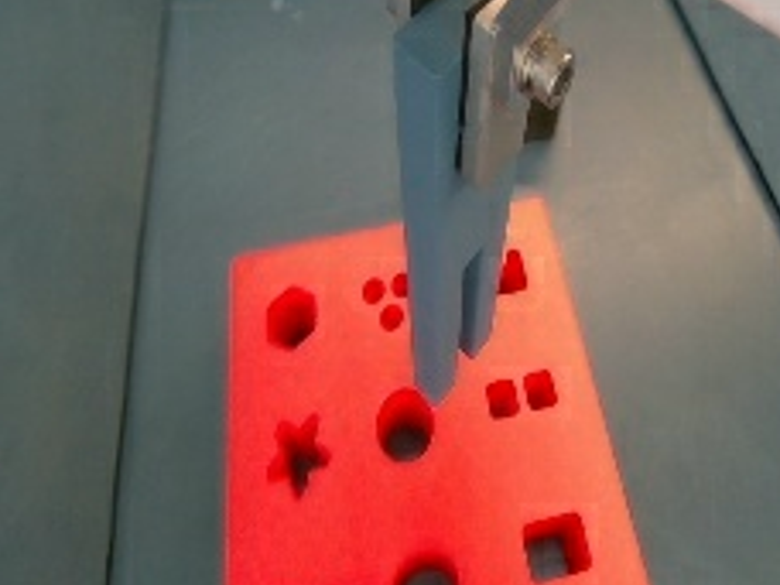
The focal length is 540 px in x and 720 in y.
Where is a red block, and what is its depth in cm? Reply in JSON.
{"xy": [436, 477], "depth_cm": 31.4}
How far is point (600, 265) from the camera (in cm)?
43.1
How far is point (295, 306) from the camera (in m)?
0.375
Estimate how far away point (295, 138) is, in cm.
48.6
